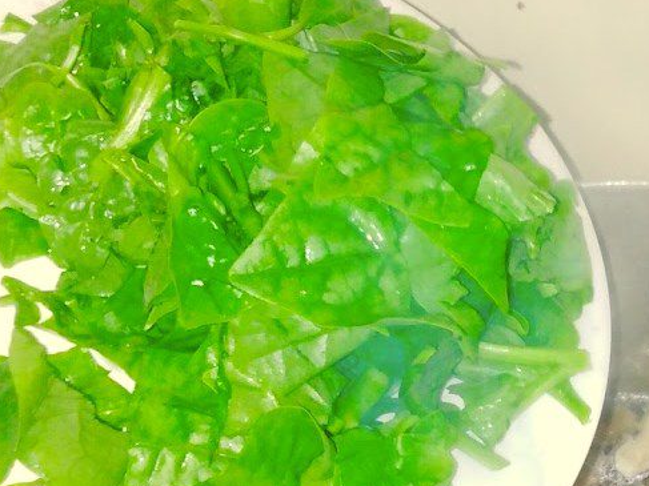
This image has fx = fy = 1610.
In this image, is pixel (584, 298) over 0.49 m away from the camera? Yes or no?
No.
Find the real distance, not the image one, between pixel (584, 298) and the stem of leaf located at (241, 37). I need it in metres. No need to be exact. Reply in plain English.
Close to 0.10 m.
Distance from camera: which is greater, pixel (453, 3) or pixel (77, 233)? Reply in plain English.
Pixel (453, 3), I'd say.
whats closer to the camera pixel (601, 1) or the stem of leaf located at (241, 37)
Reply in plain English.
It's the stem of leaf located at (241, 37).
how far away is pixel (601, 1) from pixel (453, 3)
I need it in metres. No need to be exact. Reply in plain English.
Roughly 0.04 m in a straight line.
